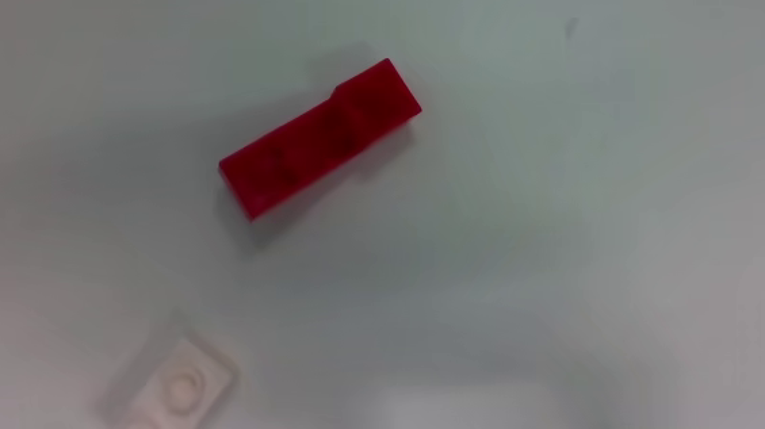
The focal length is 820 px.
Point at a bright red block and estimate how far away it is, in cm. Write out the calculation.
Location: (373, 103)
Endpoints: (235, 192), (404, 84)
Size in the image = √((404 − 235)² + (192 − 84)²) = 201 px
True size ≈ 4.8 cm
Distance from the camera = focal length × true size / size in the image = 820 × 4.8 / 201 = 19.6 cm
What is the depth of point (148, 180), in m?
0.209
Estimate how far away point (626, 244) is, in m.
0.202
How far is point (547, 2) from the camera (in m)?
0.209
